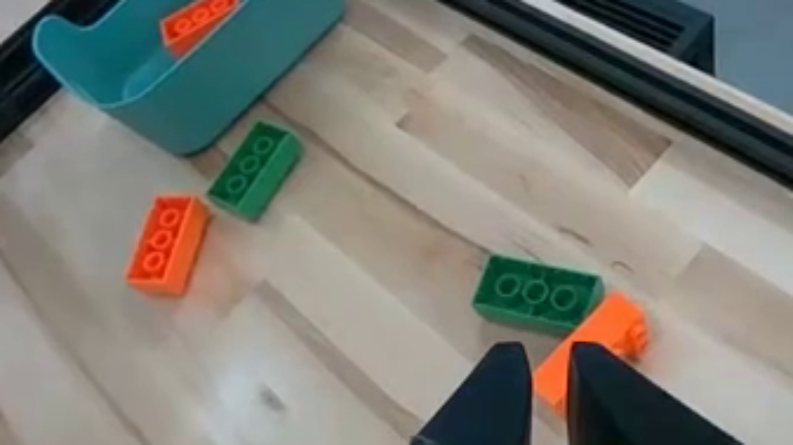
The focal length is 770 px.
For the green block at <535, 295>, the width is 3.5cm.
